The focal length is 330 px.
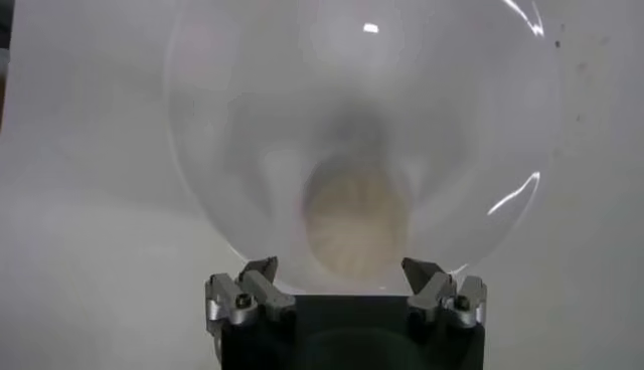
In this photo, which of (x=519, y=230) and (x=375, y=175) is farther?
(x=519, y=230)

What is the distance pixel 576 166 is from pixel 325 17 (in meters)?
0.269

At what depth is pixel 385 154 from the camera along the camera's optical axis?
284 millimetres

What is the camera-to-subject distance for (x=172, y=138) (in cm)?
25.9

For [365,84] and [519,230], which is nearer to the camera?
[365,84]

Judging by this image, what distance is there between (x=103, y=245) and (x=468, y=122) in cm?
31.7

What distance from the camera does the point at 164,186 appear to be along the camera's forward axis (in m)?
0.263

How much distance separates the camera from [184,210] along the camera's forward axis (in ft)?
0.871

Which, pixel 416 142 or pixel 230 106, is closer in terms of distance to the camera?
pixel 230 106

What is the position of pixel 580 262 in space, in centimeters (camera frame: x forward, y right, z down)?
(32.1, 24.7, 7.2)

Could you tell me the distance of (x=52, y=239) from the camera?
0.253 metres

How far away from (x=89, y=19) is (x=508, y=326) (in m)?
0.443

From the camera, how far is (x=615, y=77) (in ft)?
1.029

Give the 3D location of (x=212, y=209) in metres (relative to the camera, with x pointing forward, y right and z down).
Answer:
(0.262, -0.089, 0.016)

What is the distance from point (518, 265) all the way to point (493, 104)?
0.152m

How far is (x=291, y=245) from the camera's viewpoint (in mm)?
274

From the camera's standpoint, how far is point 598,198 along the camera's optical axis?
0.320m

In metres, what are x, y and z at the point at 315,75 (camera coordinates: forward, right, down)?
(0.271, -0.008, -0.092)

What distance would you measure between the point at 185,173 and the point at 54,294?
13.7 cm

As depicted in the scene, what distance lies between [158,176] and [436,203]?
23.2 cm

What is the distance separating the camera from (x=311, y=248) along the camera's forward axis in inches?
10.91
